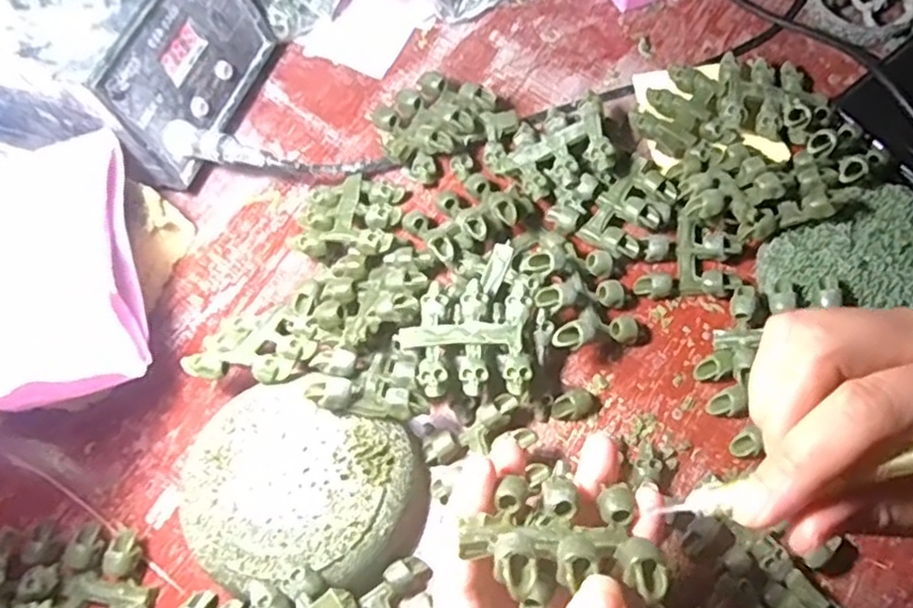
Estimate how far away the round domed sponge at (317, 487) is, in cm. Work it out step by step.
Opposite edges: (177, 486), (428, 486)
True size ~ 11.8 cm
Size in pixels = 428 - 177 = 251 px
Focal length ~ 690 px
Depth = focal length * true size / size in pixels = 690 * 11.8 / 251 = 32.4 cm
